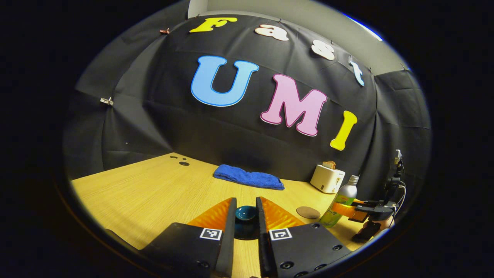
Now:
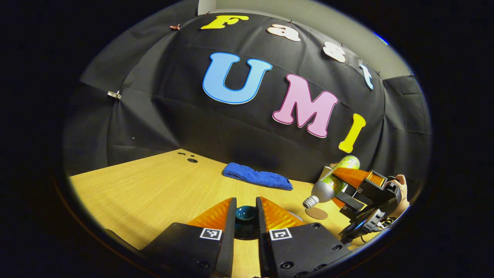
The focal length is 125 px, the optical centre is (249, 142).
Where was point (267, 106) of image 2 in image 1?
[255, 107]
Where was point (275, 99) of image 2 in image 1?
[263, 100]
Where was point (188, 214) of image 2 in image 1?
[177, 215]
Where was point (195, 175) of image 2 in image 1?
[186, 177]
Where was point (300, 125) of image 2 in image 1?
[289, 124]
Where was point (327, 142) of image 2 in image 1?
[318, 140]
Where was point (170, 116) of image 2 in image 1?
[161, 120]
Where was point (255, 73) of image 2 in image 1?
[242, 75]
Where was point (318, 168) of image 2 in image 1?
[310, 167]
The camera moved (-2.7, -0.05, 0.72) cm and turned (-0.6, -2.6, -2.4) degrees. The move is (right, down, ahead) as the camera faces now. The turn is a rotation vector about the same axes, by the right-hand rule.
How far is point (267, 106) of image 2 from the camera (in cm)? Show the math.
Same point in image 1: (255, 107)
Lens distortion: too large to triangulate
Estimated depth: about 64.3 cm
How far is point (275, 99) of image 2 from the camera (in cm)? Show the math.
Same point in image 1: (263, 100)
Lens distortion: too large to triangulate
Estimated depth: about 63.5 cm
